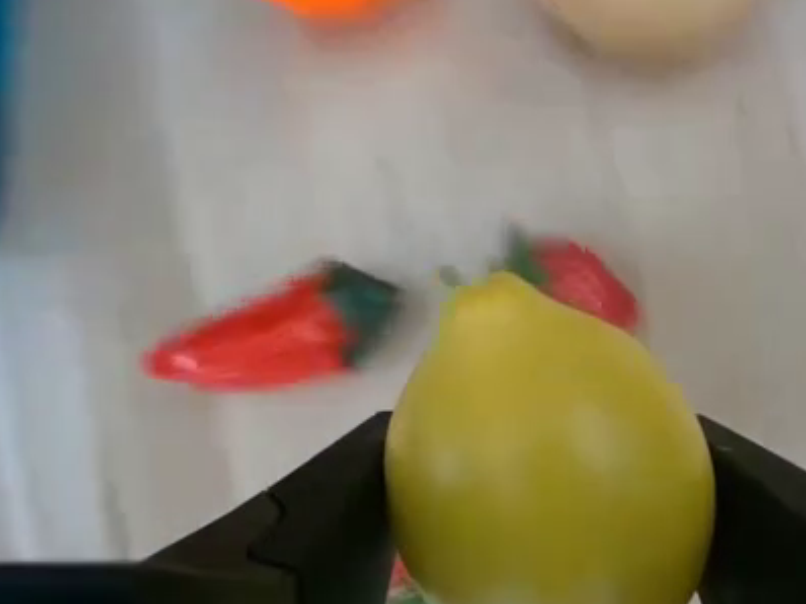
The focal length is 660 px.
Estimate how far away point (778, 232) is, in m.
0.176
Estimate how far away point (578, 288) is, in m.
0.168
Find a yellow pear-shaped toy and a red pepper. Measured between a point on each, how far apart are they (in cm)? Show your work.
Yellow pear-shaped toy: at (549, 479), depth ~ 7.1 cm
Red pepper: at (298, 335), depth ~ 17.4 cm
Difference in the image plane ~ 5.7 cm
Depth difference = 17.4 - 7.1 = 10.3 cm
Distance = sqrt(difference in the image plane**2 + depth difference**2) = sqrt(5.7**2 + 10.3**2) = 11.8 cm
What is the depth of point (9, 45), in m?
0.223
